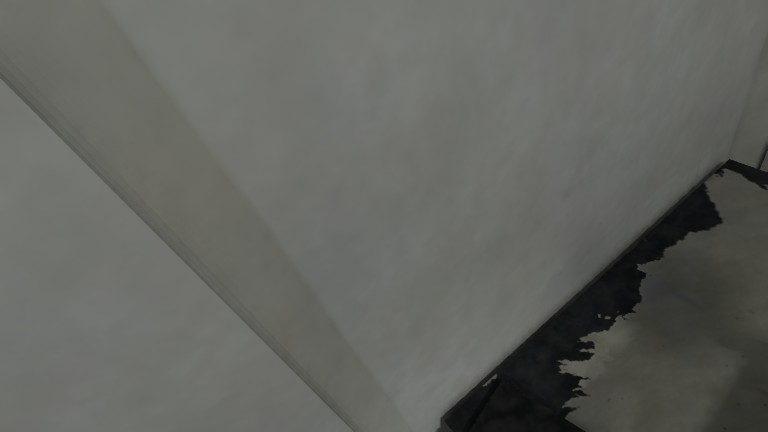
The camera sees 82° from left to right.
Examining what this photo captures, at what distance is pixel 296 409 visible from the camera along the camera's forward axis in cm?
70.9

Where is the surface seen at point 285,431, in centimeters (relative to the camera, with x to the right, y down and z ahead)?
(-16.0, 35.0, 72.1)

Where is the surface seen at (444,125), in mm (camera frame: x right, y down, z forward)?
(93, -138, 678)

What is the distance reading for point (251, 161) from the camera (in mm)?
525

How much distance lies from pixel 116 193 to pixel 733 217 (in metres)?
1.582

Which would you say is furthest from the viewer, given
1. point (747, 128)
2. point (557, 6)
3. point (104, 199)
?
point (747, 128)

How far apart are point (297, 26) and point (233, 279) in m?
0.311

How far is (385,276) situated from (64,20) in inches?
21.86

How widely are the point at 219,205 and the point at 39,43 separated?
8.83 inches

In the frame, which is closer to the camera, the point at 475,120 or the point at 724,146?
the point at 475,120

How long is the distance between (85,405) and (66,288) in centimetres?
16.0

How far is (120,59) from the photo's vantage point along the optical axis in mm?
400

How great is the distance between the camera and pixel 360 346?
0.830 meters

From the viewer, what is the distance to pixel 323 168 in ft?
1.932

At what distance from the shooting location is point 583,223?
1.121 meters

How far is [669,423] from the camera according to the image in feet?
3.354

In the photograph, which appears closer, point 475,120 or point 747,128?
point 475,120

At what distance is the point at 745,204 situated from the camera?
1.340m

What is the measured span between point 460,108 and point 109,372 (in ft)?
1.870

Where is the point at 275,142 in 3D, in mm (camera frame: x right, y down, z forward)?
(-130, -88, 531)

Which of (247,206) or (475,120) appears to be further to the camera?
(475,120)

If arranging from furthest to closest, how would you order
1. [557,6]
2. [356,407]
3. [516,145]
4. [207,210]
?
[356,407] > [516,145] > [557,6] > [207,210]

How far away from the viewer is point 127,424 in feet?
1.744
